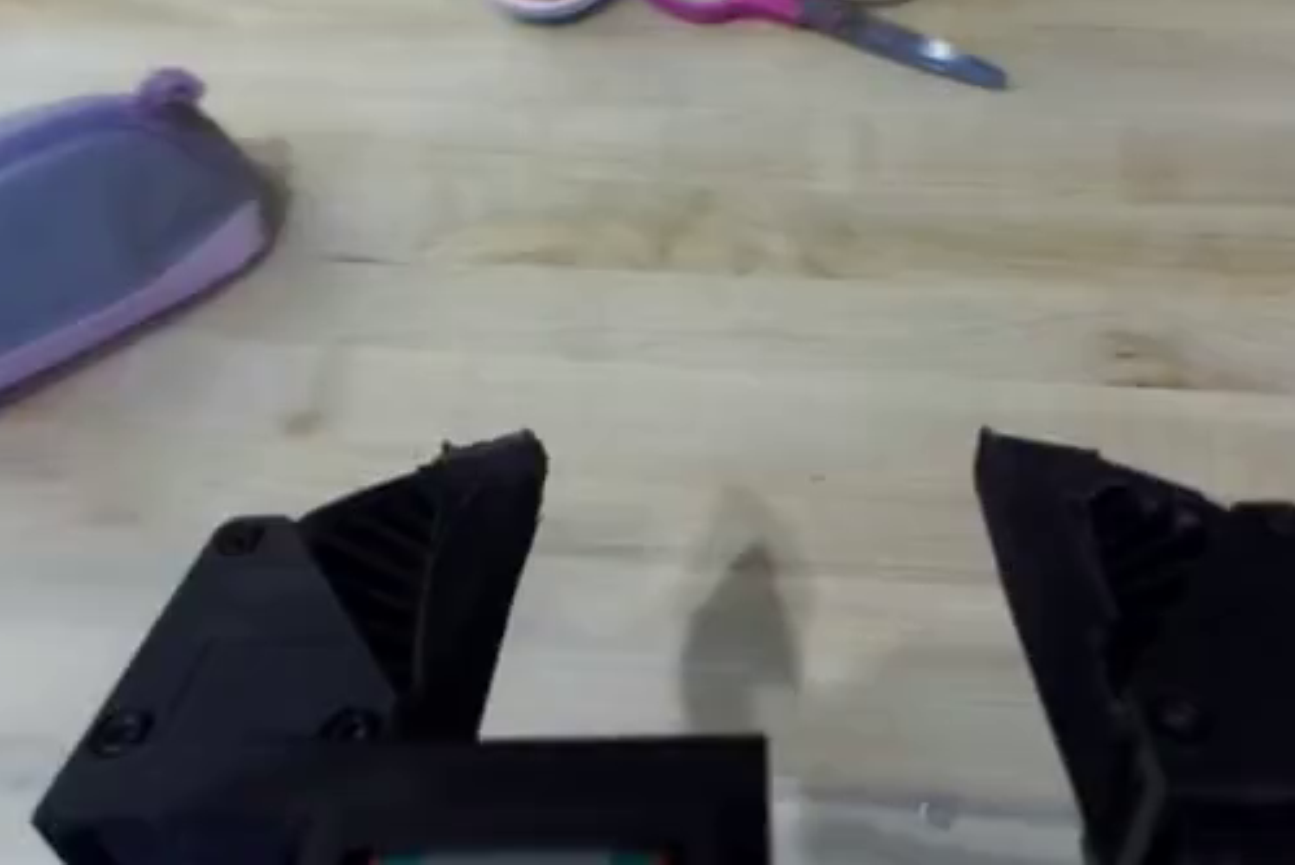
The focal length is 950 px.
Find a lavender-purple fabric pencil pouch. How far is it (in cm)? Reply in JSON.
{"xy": [94, 211], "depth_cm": 40.0}
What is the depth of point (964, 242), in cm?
44.4
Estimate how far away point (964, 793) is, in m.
0.37
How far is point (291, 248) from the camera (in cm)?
46.5
